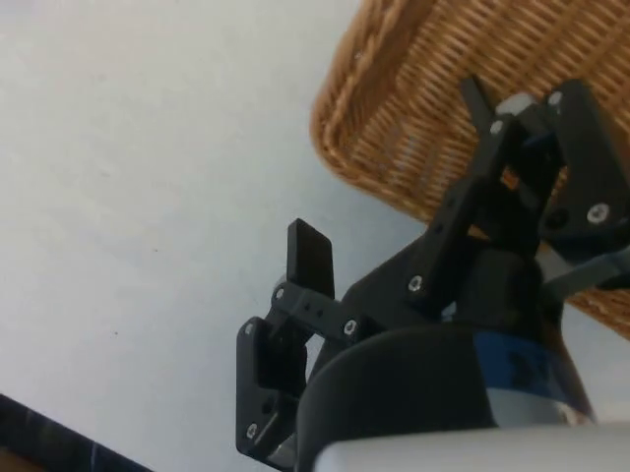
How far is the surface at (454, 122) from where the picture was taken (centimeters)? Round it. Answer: The camera's distance to the surface at (454, 122) comes out to 34cm.
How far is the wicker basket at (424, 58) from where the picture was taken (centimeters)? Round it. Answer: The camera's distance to the wicker basket at (424, 58) comes out to 32cm.
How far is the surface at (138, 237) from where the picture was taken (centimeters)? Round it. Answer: The camera's distance to the surface at (138, 237) comes out to 45cm.
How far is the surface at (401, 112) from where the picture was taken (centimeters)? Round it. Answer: The camera's distance to the surface at (401, 112) comes out to 34cm.
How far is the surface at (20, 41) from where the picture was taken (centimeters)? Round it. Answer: The camera's distance to the surface at (20, 41) comes out to 36cm.
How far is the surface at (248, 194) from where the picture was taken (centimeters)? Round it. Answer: The camera's distance to the surface at (248, 194) comes out to 41cm.
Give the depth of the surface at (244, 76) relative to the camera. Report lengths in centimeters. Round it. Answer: The surface at (244, 76) sits 35cm from the camera.
